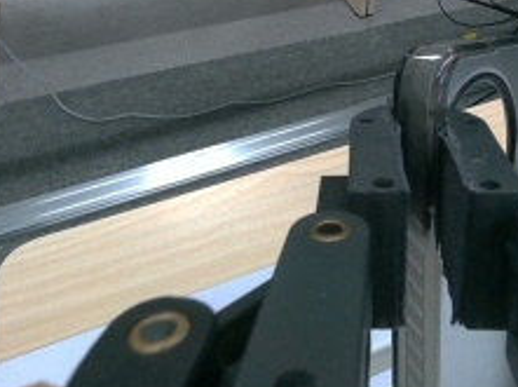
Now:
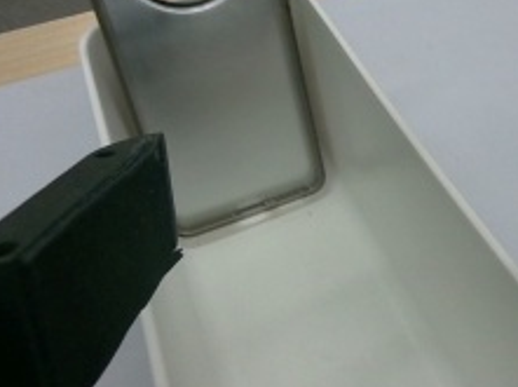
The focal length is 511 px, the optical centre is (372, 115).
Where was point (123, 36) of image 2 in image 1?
out of view
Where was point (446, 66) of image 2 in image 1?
out of view
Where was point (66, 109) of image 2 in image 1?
hidden
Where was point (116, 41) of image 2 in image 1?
out of view
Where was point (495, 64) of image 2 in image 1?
out of view
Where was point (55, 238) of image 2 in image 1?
on the gripper
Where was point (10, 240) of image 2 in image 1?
on the gripper
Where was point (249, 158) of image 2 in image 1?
out of view
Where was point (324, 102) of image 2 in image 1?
out of view
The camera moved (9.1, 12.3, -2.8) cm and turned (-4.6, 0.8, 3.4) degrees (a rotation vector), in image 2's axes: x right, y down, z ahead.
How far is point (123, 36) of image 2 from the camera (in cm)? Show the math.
Same point in image 1: out of view, so can't triangulate
Depth by eye ≈ 20.8 cm
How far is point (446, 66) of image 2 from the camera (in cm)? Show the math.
Same point in image 1: out of view, so can't triangulate
Depth by eye ≈ 34.2 cm
